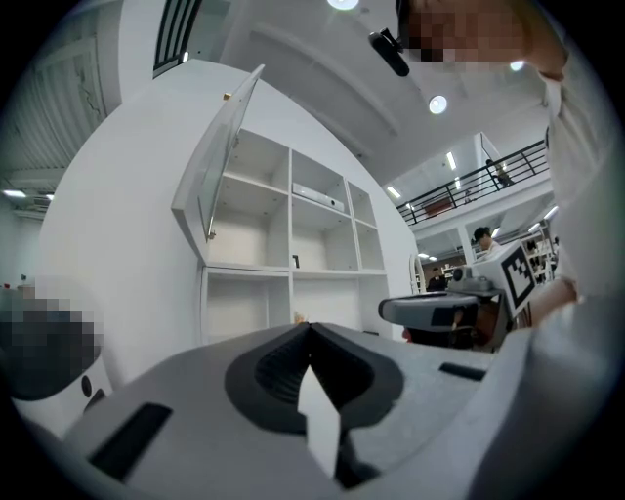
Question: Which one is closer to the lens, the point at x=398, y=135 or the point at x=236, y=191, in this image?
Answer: the point at x=236, y=191

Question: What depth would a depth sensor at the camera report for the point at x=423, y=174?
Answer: 4.54 m

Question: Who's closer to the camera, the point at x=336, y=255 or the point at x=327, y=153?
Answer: the point at x=336, y=255

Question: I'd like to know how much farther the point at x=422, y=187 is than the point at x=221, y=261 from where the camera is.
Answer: 4.28 m

